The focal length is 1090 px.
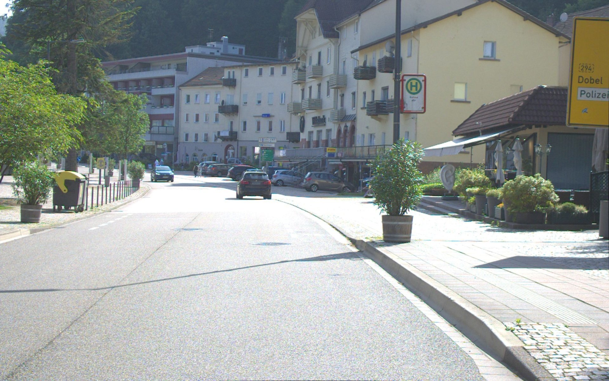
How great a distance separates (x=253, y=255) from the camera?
1921cm

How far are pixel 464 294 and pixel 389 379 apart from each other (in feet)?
13.9

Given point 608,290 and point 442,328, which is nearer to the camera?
point 442,328

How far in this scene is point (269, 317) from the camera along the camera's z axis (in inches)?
448

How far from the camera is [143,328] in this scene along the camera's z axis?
1052 cm

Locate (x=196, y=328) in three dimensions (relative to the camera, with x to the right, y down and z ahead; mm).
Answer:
(-1029, 1371, 10598)

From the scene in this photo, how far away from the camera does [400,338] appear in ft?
32.3

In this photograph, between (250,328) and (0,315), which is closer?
(250,328)

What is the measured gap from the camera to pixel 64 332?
33.8 feet

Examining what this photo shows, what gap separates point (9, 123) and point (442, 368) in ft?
113

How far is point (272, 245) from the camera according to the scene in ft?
71.6

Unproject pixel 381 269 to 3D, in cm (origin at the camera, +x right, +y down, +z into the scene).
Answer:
(123, 127, 1689)

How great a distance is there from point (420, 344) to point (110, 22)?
6399 centimetres

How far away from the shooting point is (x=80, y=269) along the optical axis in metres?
16.7

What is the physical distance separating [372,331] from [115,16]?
6478 cm

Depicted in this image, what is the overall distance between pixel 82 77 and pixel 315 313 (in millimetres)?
65047

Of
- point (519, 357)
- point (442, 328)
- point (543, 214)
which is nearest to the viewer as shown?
point (519, 357)

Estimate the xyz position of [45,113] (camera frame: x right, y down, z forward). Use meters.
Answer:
(-9.83, -2.80, 41.63)

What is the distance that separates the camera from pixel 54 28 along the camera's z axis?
71.7m

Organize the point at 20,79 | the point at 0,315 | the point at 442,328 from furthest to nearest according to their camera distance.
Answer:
the point at 20,79, the point at 0,315, the point at 442,328

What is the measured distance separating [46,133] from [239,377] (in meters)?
32.8

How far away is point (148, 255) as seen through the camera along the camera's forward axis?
758 inches

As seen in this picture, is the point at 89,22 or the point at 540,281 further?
the point at 89,22
